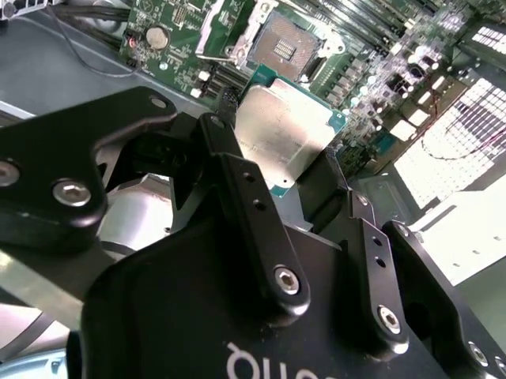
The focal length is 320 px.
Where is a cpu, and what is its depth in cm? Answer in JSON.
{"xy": [285, 134], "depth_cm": 14.2}
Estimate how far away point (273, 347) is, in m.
0.062
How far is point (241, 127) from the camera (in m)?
0.141
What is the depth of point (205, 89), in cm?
32.6
